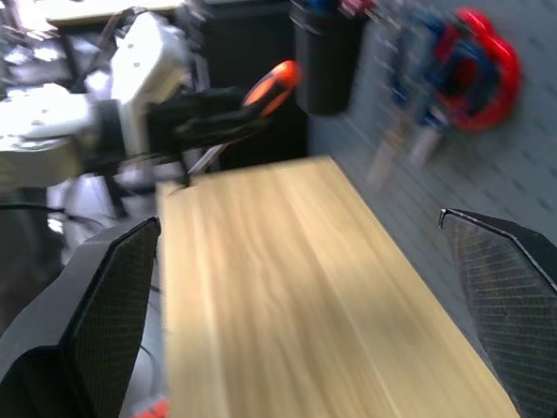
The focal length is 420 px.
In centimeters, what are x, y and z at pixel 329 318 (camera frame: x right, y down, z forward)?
(5.2, 11.2, 44.0)

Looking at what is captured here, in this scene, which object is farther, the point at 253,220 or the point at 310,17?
the point at 253,220

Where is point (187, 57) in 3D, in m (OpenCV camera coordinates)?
(-0.060, -0.101, 0.273)

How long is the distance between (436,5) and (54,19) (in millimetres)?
1073

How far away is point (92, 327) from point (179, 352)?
0.372 m

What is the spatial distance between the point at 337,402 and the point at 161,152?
0.841ft

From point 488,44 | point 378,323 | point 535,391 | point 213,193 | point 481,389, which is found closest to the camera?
point 535,391

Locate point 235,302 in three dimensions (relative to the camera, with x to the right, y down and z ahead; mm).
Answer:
(-47, 101, 461)

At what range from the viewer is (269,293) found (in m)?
0.470

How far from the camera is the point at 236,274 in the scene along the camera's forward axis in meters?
0.495

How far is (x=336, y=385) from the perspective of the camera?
0.382 metres

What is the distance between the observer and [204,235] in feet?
1.818

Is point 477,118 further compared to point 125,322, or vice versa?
point 477,118

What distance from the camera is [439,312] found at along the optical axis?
439mm

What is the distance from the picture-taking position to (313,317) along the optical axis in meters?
0.442

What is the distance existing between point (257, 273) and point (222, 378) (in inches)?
5.32

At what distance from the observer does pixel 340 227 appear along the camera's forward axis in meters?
0.556

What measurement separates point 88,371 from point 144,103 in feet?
0.801

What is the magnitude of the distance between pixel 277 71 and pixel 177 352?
11.03 inches

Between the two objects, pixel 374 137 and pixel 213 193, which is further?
pixel 213 193

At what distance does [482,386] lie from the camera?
37.4 cm

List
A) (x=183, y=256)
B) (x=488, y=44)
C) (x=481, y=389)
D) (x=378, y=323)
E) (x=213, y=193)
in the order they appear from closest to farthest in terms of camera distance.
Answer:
(x=488, y=44) < (x=481, y=389) < (x=378, y=323) < (x=183, y=256) < (x=213, y=193)

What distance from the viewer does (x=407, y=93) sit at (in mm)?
420
